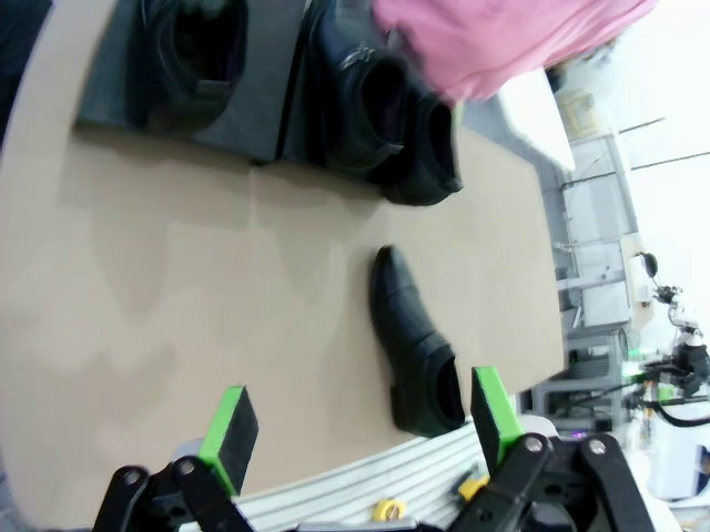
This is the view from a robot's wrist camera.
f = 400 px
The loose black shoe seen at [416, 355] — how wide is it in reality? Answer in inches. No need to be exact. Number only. 3
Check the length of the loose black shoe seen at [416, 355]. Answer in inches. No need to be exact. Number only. 11
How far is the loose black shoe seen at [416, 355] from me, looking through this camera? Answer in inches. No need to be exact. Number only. 20
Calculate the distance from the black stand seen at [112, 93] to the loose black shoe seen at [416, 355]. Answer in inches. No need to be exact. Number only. 18
